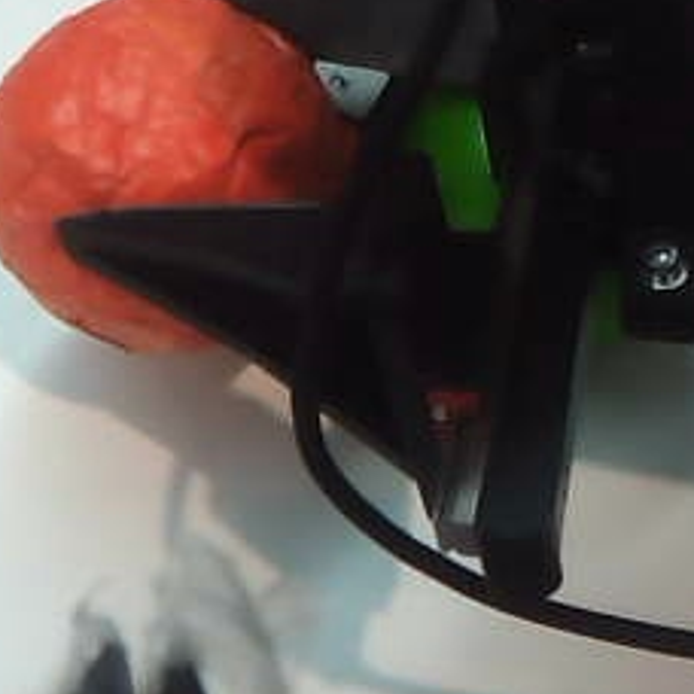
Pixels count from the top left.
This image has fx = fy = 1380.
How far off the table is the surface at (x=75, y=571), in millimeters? 0
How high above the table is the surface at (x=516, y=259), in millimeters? 119
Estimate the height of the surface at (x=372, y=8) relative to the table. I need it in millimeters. 95
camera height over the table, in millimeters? 291
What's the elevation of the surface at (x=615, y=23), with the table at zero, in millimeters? 140
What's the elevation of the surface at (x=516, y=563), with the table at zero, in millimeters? 112
